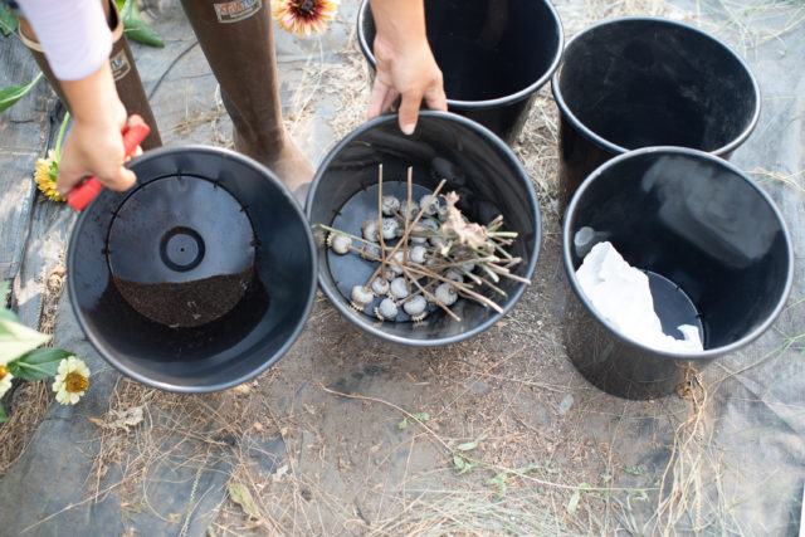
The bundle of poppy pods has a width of 0.244 m.
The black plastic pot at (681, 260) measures 0.292 m across.
